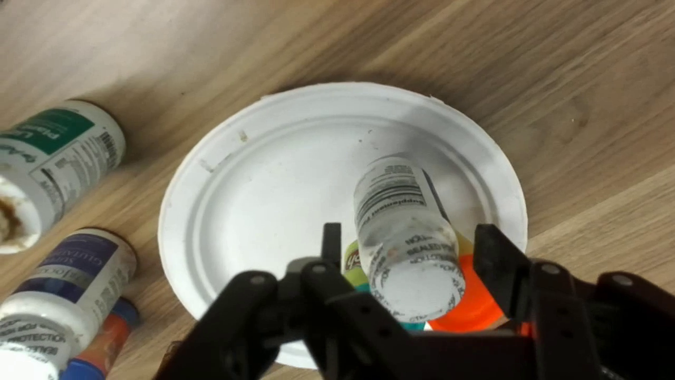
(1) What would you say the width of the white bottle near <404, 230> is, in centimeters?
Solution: roughly 4.2 centimeters
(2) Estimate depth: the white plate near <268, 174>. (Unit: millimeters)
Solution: roughly 218 millimeters
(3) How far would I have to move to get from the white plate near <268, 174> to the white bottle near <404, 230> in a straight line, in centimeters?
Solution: roughly 8.9 centimeters
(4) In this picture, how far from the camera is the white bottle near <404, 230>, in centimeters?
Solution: roughly 16.6 centimeters
